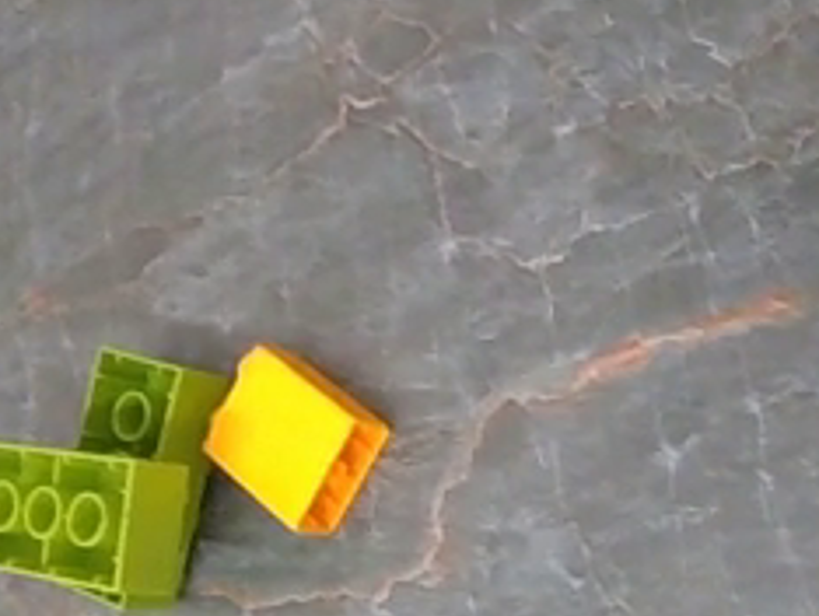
- Sliding the small green brick @ <138, 400> straight sideways out of the frame, which way is the shorter trip, left or right?
- Left
- Which direction, right or left, should a viewer glance to move from the tilted orange brick @ <295, 439> over to the small green brick @ <138, 400> in this picture?
- Left
- Which way, right or left, should the view swing so the shot moves off the long green brick @ <71, 516> and onto the tilted orange brick @ <295, 439>?
- Right
- Reading the photo left to right like a line of English text, do you come to the long green brick @ <71, 516> before or after the photo's centre?
- Before
